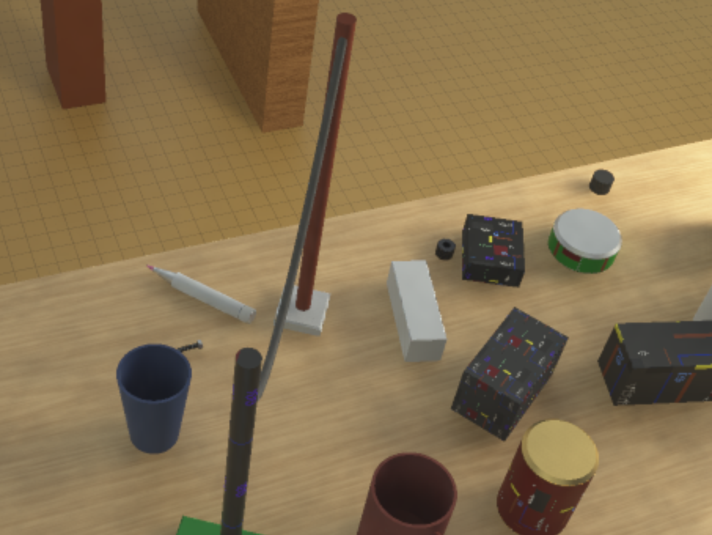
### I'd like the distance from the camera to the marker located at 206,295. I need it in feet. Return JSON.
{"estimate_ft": 4.0}

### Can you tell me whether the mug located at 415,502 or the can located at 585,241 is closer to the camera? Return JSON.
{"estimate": "mug"}

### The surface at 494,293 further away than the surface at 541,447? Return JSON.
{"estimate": true}

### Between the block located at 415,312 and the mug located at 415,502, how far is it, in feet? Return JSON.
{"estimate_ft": 0.8}

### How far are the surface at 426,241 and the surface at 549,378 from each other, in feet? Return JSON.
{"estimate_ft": 0.8}

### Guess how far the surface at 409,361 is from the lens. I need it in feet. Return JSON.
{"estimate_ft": 4.0}

